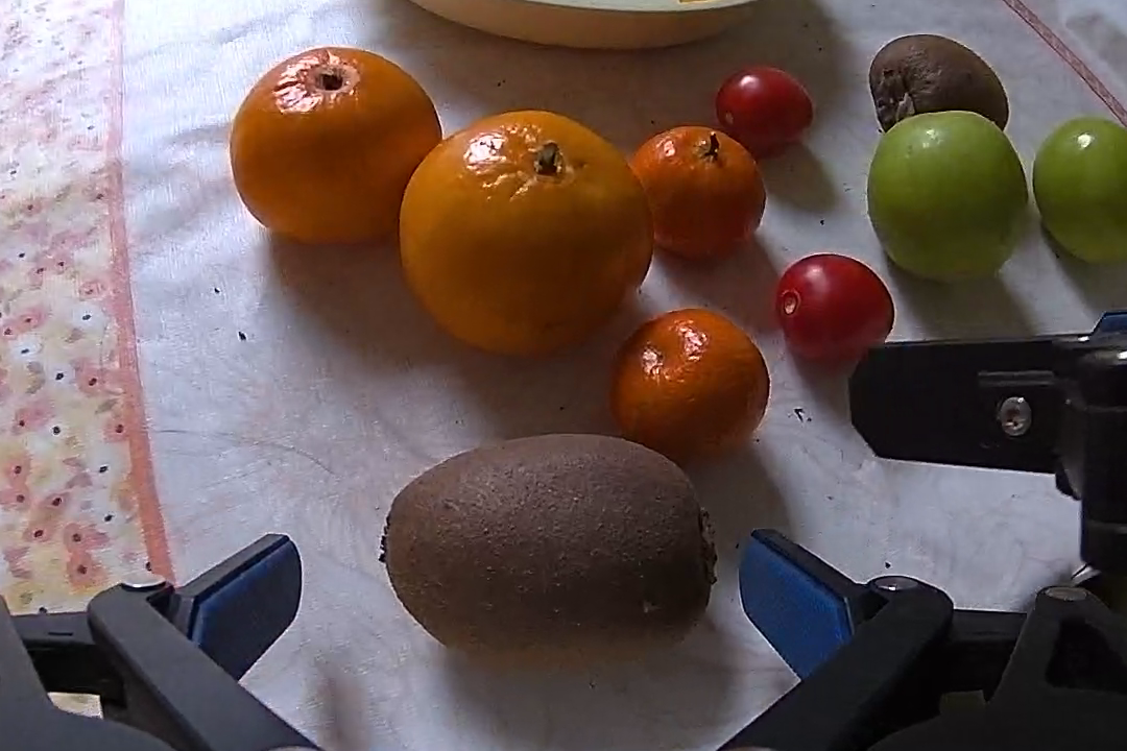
(1) What is the longest dimension of the fuzzy brown kiwi located at (551, 542)?
1) 14 cm
2) 6 cm
Solution: 2) 6 cm
(2) Judging by the image, how wide do you think the fuzzy brown kiwi located at (551, 542) is?
1) 7 cm
2) 4 cm
Solution: 2) 4 cm
(3) Find the depth of the fuzzy brown kiwi located at (551, 542).
1) 14 cm
2) 7 cm
Solution: 1) 14 cm
